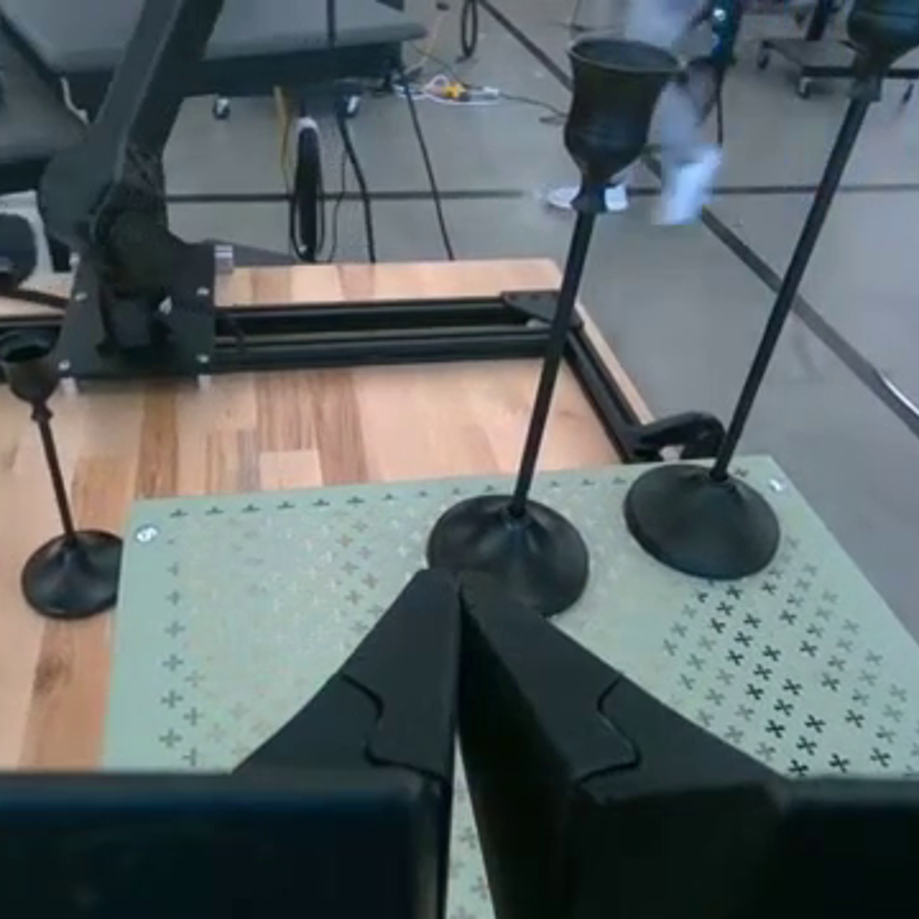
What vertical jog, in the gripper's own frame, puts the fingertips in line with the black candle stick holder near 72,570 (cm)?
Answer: down 17.9 cm
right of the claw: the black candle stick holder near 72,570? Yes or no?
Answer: no
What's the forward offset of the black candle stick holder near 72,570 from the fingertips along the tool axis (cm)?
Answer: 35.1 cm
